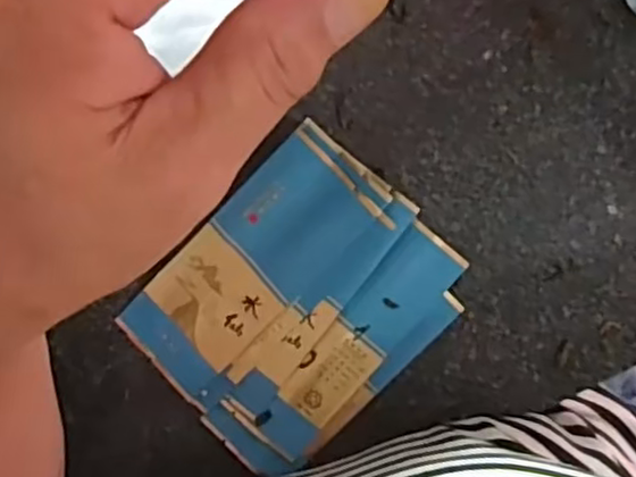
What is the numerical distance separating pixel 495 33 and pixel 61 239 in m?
0.279

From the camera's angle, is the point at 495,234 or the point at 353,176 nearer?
the point at 353,176

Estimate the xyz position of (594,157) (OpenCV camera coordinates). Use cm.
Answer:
(13.9, -4.1, 37.7)

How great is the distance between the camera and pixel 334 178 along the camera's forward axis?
0.345 m

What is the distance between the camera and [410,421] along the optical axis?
38.1cm

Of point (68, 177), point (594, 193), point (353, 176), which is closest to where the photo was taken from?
point (68, 177)

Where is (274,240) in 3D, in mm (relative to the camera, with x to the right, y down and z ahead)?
(-20, 1, 352)

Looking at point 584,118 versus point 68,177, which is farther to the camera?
point 584,118

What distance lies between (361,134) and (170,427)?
0.562 ft

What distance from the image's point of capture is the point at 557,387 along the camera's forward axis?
1.264 feet

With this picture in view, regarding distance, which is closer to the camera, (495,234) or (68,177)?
(68,177)

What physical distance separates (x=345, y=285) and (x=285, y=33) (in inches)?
8.80

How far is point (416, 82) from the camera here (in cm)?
37.2

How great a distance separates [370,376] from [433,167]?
107 mm

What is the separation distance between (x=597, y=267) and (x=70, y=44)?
0.312 m

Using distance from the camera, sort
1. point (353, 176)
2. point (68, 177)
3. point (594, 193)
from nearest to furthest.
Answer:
point (68, 177), point (353, 176), point (594, 193)

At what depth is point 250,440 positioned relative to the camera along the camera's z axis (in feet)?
1.224

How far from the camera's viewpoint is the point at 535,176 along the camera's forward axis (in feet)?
1.235

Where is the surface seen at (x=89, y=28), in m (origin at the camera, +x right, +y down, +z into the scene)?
(-0.039, -0.036, 0.132)

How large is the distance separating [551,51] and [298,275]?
0.547ft

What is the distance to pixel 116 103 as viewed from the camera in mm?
143

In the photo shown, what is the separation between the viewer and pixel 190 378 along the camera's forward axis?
1.200 feet

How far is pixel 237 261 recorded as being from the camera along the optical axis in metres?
0.356
